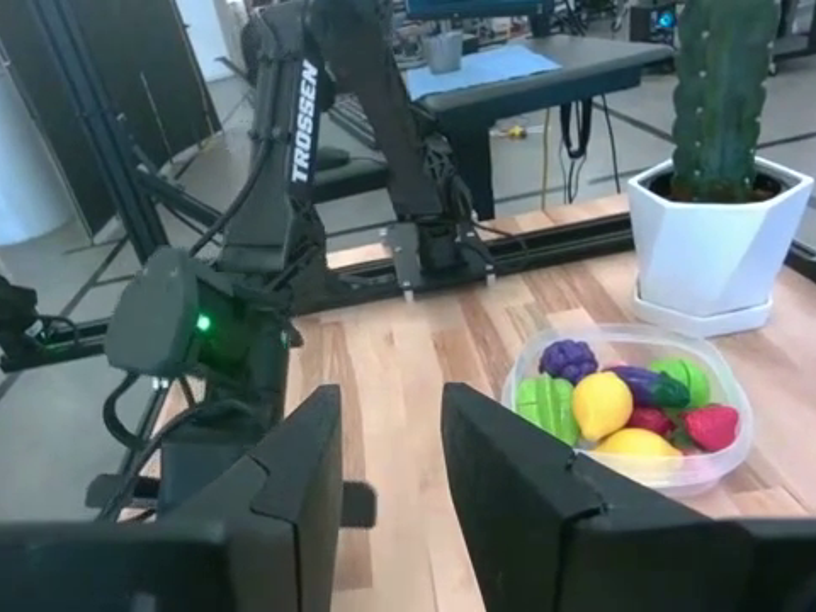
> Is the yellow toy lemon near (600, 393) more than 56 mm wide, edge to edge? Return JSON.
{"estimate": false}
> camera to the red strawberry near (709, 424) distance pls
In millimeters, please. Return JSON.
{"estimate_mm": 383}
